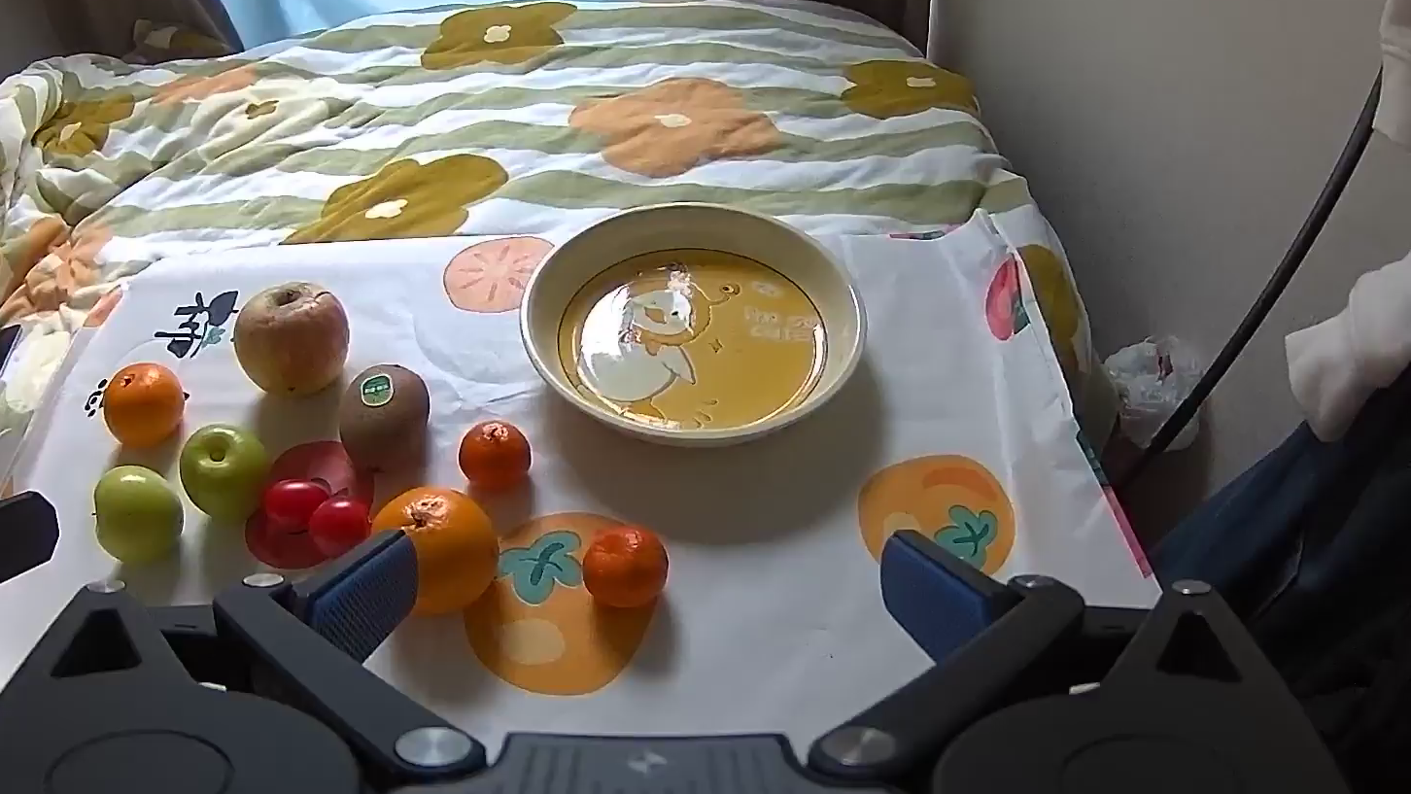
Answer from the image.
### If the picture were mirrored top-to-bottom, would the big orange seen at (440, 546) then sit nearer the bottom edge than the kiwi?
no

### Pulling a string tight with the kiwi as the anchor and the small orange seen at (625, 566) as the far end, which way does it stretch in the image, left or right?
right

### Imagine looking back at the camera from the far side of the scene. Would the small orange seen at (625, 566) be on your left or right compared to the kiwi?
left

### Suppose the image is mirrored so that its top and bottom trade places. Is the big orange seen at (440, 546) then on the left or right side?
left

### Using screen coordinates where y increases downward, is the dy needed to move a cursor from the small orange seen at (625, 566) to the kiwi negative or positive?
negative

